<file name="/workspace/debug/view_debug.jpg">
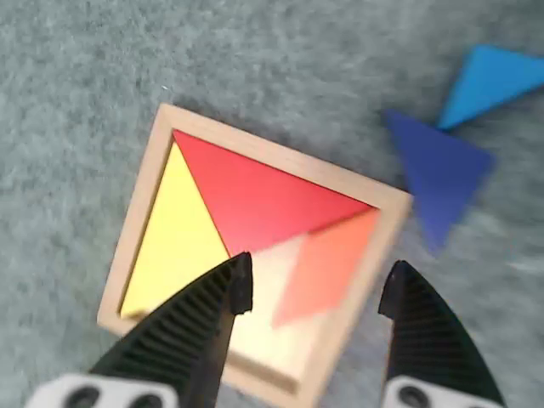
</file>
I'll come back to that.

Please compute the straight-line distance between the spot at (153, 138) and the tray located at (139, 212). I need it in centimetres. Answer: Looks like 3.8 cm.
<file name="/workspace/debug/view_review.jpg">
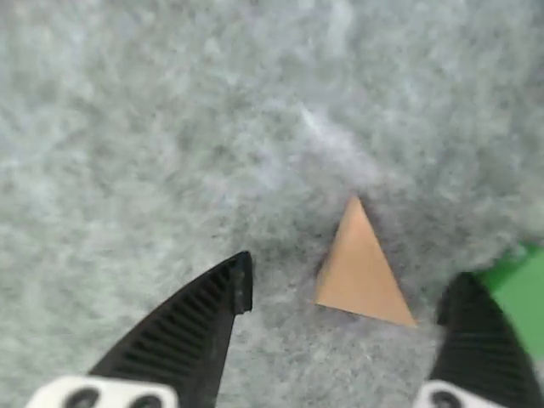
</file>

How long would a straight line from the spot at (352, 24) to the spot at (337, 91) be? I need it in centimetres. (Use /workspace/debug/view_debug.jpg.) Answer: 2.8 cm or so.
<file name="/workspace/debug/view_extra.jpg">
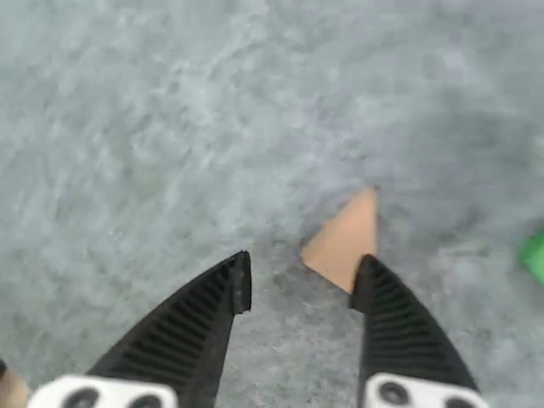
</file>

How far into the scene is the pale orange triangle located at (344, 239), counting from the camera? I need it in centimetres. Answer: Somewhere near 13.9 cm.
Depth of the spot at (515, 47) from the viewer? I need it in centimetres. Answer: Around 12.5 cm.
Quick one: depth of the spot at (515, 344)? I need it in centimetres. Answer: It's about 16.8 cm away.
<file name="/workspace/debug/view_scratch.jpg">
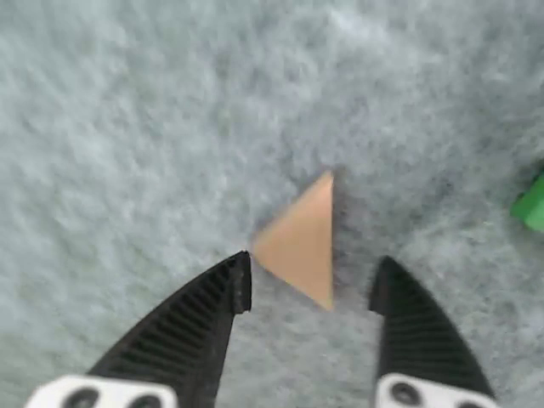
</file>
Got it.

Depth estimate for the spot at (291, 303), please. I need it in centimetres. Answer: The camera is 13.7 cm from the spot at (291, 303).
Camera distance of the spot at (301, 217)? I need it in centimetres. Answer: Roughly 11.3 cm from the viewpoint.
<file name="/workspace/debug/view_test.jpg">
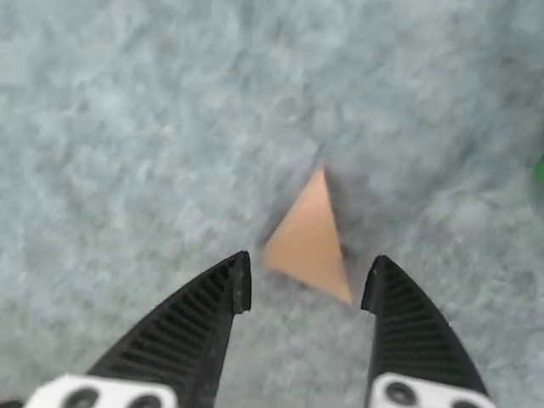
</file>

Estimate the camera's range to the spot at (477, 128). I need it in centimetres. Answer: It's 11.6 cm away.
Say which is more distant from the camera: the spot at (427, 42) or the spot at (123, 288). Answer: The more distant is the spot at (123, 288).
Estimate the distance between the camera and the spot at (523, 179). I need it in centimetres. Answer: It's roughly 12.3 cm from the lens.
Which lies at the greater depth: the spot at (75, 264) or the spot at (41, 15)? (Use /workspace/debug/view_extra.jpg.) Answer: The spot at (75, 264) sits farther back.
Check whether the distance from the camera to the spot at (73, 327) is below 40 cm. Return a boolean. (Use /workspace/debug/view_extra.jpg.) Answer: true
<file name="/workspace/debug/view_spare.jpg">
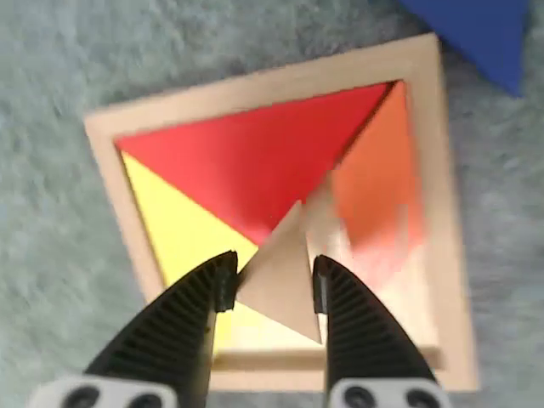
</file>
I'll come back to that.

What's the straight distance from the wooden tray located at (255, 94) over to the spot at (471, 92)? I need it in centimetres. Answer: 6.6 cm or so.
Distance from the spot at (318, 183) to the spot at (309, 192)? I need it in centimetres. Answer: 0.4 cm or so.
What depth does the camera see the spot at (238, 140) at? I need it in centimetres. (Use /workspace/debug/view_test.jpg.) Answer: 11.6 cm, roughly.
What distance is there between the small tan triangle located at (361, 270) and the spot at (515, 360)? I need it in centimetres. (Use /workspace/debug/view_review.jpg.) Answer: 4.4 cm
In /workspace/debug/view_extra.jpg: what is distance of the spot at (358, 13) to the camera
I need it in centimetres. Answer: Depth: 11.6 cm.
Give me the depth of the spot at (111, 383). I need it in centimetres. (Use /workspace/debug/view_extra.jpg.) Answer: It's 7.3 cm away.
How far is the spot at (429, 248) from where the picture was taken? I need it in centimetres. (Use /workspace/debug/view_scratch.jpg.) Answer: The depth is 12.9 cm.
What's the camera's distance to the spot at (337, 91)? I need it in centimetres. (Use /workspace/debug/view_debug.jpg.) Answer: 17.0 cm or so.
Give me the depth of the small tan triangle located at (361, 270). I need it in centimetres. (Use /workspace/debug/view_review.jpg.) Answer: 11.4 cm or so.
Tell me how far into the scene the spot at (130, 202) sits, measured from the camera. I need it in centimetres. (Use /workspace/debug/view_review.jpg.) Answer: It's about 11.0 cm away.
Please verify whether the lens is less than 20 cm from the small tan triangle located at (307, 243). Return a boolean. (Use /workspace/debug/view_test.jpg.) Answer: true
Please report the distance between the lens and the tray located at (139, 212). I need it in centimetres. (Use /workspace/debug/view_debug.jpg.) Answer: I'd estimate 19.5 cm.
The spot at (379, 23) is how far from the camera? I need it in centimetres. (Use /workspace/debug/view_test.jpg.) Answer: Approximately 10.5 cm.
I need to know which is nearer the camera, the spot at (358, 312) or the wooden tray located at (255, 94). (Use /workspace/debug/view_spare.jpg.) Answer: Looks like the spot at (358, 312).
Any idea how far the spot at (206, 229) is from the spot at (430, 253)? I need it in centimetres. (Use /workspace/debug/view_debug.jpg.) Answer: About 10.6 cm.
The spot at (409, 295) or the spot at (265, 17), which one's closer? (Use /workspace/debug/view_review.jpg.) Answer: The spot at (265, 17), it seems.
